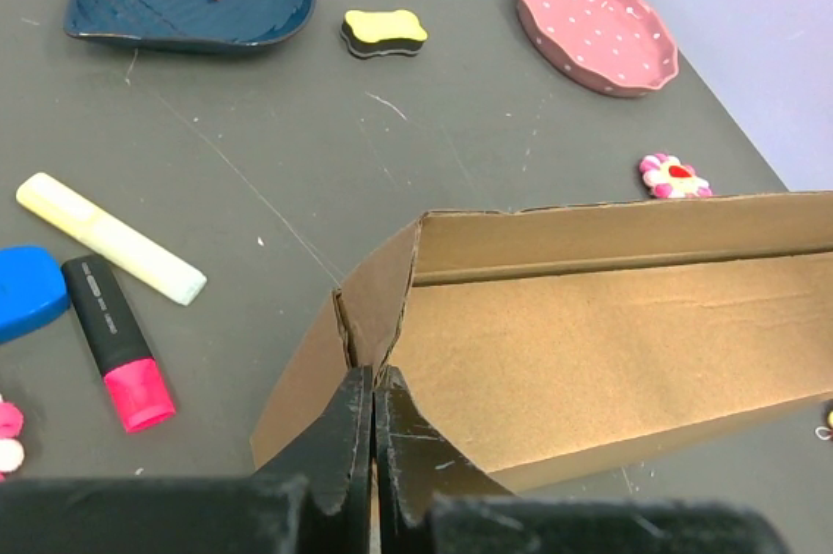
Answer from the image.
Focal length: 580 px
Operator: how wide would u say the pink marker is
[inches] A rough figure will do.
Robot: 1
